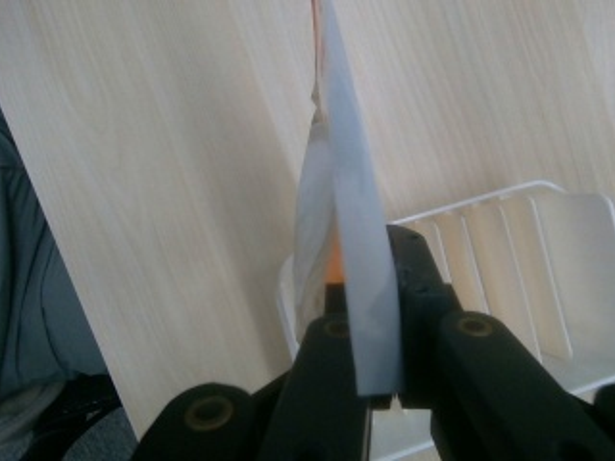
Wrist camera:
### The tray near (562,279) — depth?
It's roughly 305 millimeters from the lens.

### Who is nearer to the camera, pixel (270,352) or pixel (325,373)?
The nearer one is pixel (325,373).

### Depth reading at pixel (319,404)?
Maybe 57 millimeters.

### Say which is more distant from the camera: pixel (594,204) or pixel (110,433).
Pixel (110,433), by depth.

